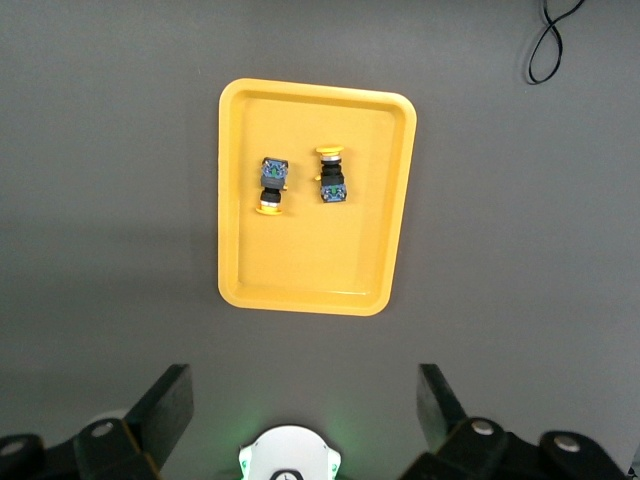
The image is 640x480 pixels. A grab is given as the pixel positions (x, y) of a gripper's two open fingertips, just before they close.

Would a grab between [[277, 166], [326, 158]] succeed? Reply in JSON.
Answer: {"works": false, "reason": "finger_hits_object"}

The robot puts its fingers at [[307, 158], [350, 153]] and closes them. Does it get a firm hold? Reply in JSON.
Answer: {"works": true}

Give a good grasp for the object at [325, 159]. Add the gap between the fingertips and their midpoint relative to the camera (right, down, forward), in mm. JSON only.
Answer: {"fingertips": [[309, 175], [349, 170]], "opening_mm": 59, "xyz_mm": [9, -99, 562]}

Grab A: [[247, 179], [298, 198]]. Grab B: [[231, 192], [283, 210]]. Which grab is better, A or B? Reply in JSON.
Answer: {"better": "A", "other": "blocked"}

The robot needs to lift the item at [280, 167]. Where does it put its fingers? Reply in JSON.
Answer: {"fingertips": [[256, 182], [294, 187]]}

